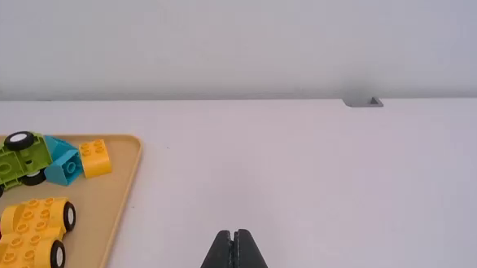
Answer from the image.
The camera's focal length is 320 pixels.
1. State the distance between the gripper fingertips and the yellow block at (94, 159). Answer in cm. Answer in a sentence.
It's 33.5 cm.
